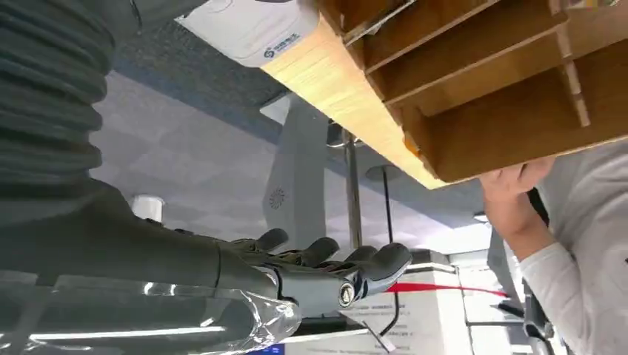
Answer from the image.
Q1. How far away from the viewer does point (142,154) sit, in feet? Say it as you would aloud.
A1. seven feet

Q2. Is the box at (482,96) nearer to the point the photo was taken from than point (251,103)? Write 1 for yes and 0 for no.
A2. 1

Q3. Point (420,311) farther than point (501,102) by, in feet? Say it as you would aloud.
A3. fifteen feet

Q4. Check which of point (569,166) and point (484,340) is farther from the camera.
A4. point (484,340)

Q5. Please give distance of point (142,154) from the box at (482,96). Answer in feet. Say it as you would aloud.
A5. seven feet

Q6. Distance of point (312,157) from the lens, in feet? Say it as you would aloud.
A6. five feet

